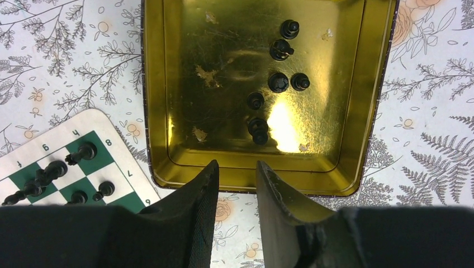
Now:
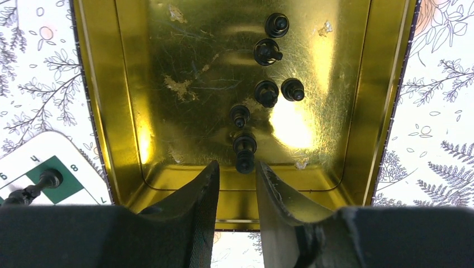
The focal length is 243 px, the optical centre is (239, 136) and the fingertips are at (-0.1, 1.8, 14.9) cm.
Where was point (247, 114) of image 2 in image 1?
[262, 99]
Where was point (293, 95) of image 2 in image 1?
[300, 84]
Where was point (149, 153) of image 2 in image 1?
[176, 132]
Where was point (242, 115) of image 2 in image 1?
[259, 98]
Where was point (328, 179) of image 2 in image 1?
[327, 161]
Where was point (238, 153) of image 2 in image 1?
[253, 130]
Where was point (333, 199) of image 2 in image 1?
[331, 177]
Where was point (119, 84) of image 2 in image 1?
[161, 69]
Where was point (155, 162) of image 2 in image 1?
[179, 139]
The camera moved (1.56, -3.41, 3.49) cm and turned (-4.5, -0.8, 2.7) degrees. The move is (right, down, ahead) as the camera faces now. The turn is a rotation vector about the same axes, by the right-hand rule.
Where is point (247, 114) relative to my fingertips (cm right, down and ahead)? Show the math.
Same point in image 1: (262, 99)
Lens distortion: small
Without the rotation = (262, 99) rotated by (4.5, 0.8, -2.7) degrees = (264, 78)
Shift in y = 78 - 114 = -36 px
Pixels from centre = 78 - 136 = -58 px
Depth = (focal length × move down - pixels from centre × move ahead) / shift = (243 × (-3.41) - (-58) × 3.49) / (-36) = (-828.63 - (-202.42)) / (-36) = -626.21 / (-36) = 17.4 cm
Right of the camera = (x - centre x) × depth / focal length = (247 - 239) × 17.4 / 243 = 0.6 cm
Down from the camera = (y - centre y) × depth / focal length = (114 - 136) × 17.4 / 243 = -1.6 cm
Offset = (right, down, depth) - fingertips = (0.6, -1.6, 17.4) - (-0.1, 1.8, 14.9) = (0.7, -3.4, 2.5) cm
Between the fingers? no
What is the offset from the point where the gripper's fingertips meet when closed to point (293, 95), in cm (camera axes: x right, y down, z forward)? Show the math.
Same point in image 1: (300, 84)
Lens distortion: small
Without the rotation = (300, 84) rotated by (4.5, 0.8, -2.7) degrees = (302, 60)
Shift in y = 60 - 95 = -35 px
Pixels from centre = 60 - 136 = -76 px
Depth = (focal length × move down - pixels from centre × move ahead) / shift = (243 × (-3.41) - (-76) × 3.49) / (-35) = (-828.63 - (-265.24)) / (-35) = -563.39 / (-35) = 16.1 cm
Right of the camera = (x - centre x) × depth / focal length = (293 - 239) × 16.1 / 243 = 3.6 cm
Down from the camera = (y - centre y) × depth / focal length = (95 - 136) × 16.1 / 243 = -2.7 cm
Offset = (right, down, depth) - fingertips = (3.6, -2.7, 16.1) - (-0.1, 1.8, 14.9) = (3.7, -4.5, 1.2) cm
Between the fingers? no
